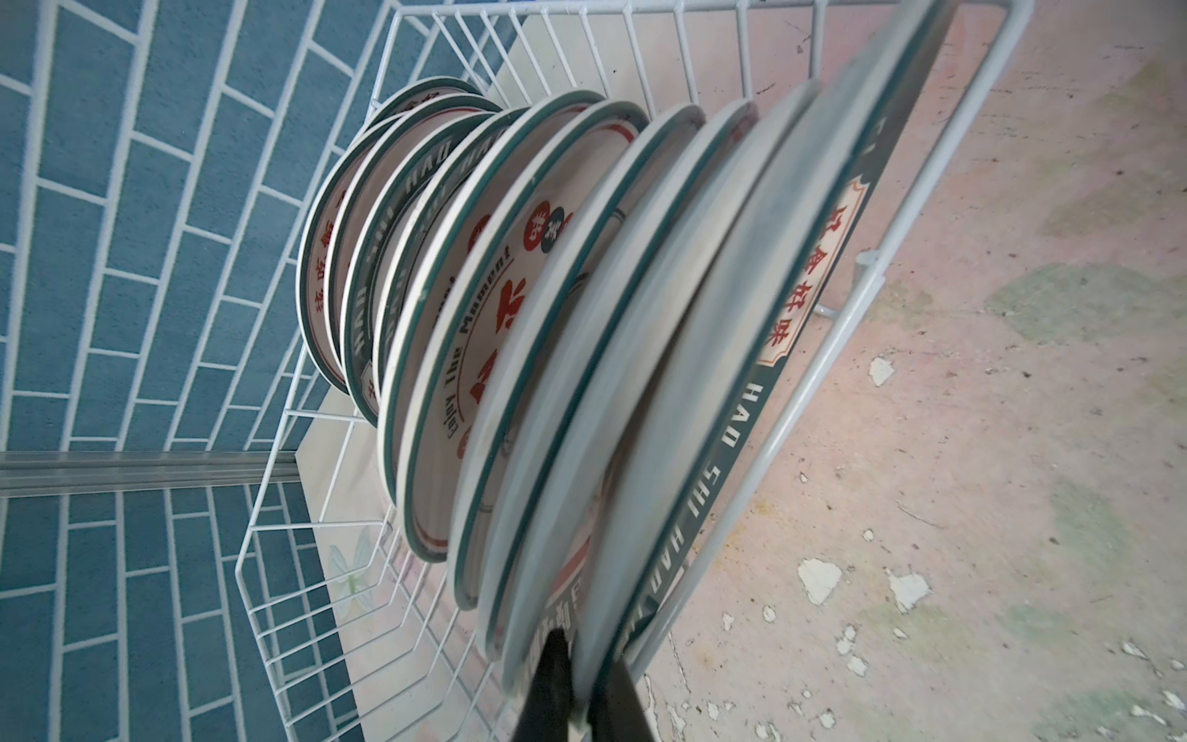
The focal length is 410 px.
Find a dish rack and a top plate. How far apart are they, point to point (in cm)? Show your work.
Dish rack: pixel (422, 684), depth ~ 39.0 cm
Top plate: pixel (550, 189), depth ~ 12.7 cm
Difference in the image plane ~ 33.3 cm
Depth difference = 39.0 - 12.7 = 26.3 cm
Straight-line distance = sqrt(difference in the image plane**2 + depth difference**2) = sqrt(33.3**2 + 26.3**2) = 42.4 cm
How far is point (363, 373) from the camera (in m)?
0.180
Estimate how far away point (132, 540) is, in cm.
47.1
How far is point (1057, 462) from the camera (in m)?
0.165
